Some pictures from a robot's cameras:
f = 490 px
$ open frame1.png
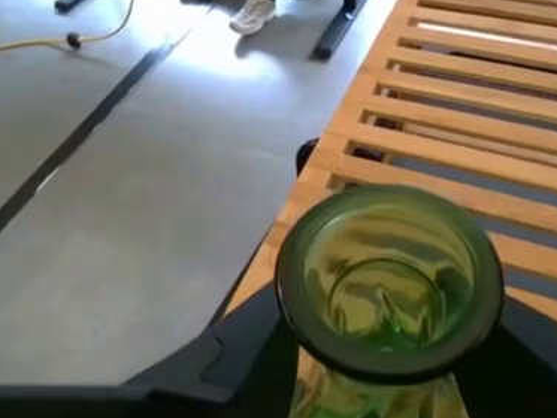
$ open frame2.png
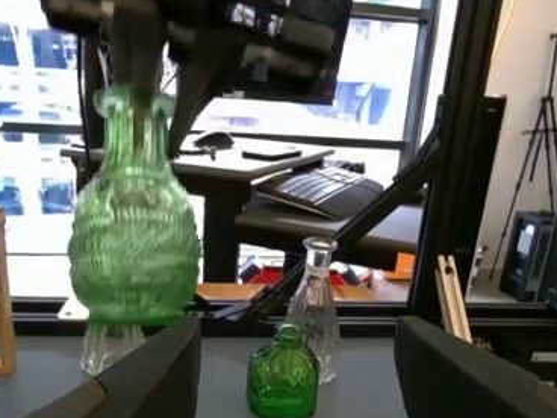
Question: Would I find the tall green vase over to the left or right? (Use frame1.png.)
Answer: right

